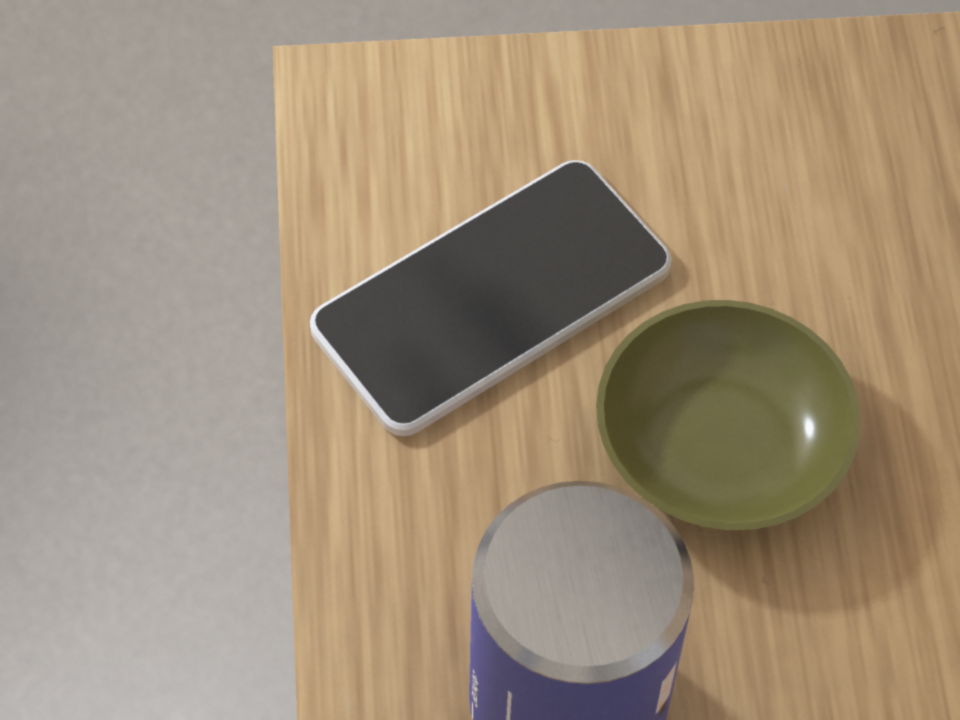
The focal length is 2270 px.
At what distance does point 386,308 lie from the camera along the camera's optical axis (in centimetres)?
92.5

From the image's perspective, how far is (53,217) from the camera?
6.574ft

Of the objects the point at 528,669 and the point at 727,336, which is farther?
the point at 727,336

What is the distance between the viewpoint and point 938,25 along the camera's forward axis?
1015 mm

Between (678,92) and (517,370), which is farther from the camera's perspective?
(678,92)

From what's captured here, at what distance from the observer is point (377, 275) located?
36.75 inches

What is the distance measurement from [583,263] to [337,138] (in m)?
0.125

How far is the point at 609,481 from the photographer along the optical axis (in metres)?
0.895

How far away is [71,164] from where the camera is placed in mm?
2033

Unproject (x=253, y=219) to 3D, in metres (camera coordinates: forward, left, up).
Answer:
(2.006, 0.200, 0.124)

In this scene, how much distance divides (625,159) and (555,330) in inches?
3.83

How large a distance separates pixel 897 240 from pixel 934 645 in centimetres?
18.4

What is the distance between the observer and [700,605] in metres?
0.869

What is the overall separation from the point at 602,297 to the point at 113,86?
4.044 ft

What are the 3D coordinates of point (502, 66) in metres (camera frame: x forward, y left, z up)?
(1.000, -0.010, 0.129)

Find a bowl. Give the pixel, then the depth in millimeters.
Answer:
(728, 415), 907 millimeters

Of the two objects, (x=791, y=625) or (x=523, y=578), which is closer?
(x=523, y=578)

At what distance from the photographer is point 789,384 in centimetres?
91.0
